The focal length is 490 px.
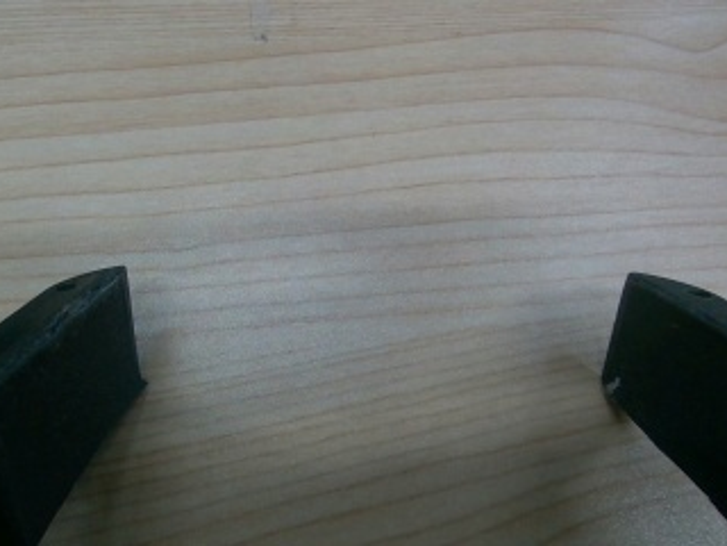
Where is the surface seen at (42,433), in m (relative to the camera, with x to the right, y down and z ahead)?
(-0.041, 0.021, 0.060)

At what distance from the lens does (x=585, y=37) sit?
0.479 feet

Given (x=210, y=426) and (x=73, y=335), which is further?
(x=210, y=426)

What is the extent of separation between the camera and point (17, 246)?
10.6 cm

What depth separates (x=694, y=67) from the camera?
5.66 inches

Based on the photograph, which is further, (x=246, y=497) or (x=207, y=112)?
(x=207, y=112)

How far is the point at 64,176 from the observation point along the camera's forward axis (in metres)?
0.114

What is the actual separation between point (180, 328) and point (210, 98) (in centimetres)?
6.3

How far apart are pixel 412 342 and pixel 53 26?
0.134m

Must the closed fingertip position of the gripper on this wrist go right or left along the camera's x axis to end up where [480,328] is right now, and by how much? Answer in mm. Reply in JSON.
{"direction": "right", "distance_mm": 24}

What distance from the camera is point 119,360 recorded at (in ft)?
0.250

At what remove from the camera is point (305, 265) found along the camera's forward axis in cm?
11.0

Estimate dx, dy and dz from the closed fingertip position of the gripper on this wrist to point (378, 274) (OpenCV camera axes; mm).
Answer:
(3, -7, -3)

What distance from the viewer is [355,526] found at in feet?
0.291

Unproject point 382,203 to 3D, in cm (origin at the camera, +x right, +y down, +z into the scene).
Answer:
(0.4, -1.7, 11.8)

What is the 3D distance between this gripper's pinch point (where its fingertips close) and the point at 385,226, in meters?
0.019

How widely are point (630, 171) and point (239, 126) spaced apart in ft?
0.325

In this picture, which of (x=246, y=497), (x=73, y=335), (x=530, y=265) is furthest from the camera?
(x=530, y=265)

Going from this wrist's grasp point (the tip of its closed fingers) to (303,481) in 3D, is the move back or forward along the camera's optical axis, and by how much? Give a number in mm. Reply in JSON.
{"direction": "back", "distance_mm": 23}

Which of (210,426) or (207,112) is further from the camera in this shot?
(207,112)

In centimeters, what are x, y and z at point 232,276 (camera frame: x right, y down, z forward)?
(-2.9, 0.1, 10.8)

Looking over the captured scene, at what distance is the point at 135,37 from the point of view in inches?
5.27

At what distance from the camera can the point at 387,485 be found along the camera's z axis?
92 mm

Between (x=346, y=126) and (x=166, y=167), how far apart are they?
1.83 inches

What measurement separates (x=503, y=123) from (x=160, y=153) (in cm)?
8.8

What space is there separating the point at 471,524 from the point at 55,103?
13.8 centimetres

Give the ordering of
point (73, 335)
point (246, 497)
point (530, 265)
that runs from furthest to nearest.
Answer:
point (530, 265) > point (246, 497) > point (73, 335)
